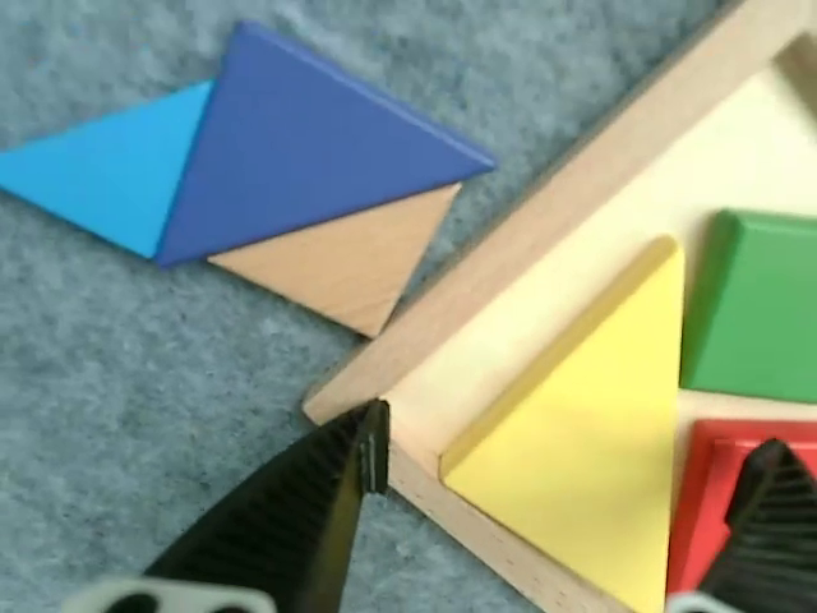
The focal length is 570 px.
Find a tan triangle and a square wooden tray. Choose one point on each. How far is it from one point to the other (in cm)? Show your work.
Tan triangle: pixel (351, 257), depth ~ 10.5 cm
Square wooden tray: pixel (538, 243), depth ~ 10.3 cm
Offset in the image plane ~ 3.4 cm
Depth offset = 10.5 - 10.3 = 0.2 cm
Straight-line distance = sqrt(offset in the image plane**2 + depth offset**2) = sqrt(3.4**2 + 0.2**2) = 3.4 cm
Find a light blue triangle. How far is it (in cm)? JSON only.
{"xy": [104, 166], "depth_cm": 9.9}
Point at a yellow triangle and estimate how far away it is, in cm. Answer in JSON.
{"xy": [575, 460], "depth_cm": 12.0}
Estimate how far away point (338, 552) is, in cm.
9.3
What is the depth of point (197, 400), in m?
0.13
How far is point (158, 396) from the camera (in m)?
0.13
